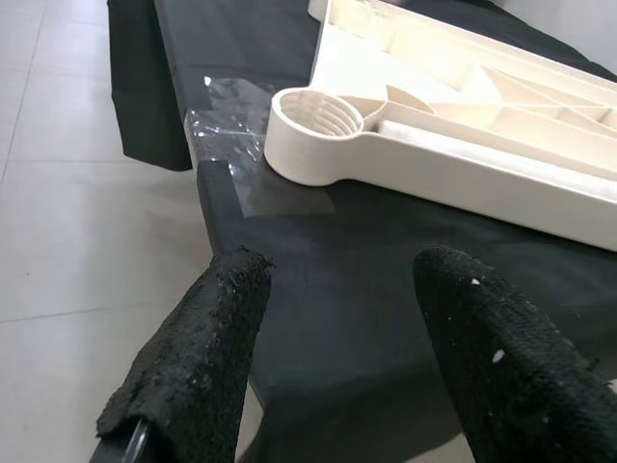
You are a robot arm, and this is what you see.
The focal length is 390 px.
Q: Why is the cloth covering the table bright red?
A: The cloth on the table isn't bright red; it is a dark, nearly black colour.
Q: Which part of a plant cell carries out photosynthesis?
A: The chloroplast
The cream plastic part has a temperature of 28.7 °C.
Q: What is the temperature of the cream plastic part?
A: The cream plastic part is at 28.7 °C.
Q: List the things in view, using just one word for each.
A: Gripper, part, table, cloth, tape, floor
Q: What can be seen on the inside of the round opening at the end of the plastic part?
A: The inside of the opening has ridges like a screw thread.
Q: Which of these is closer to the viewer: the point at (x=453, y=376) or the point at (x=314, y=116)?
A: The point at (x=453, y=376)
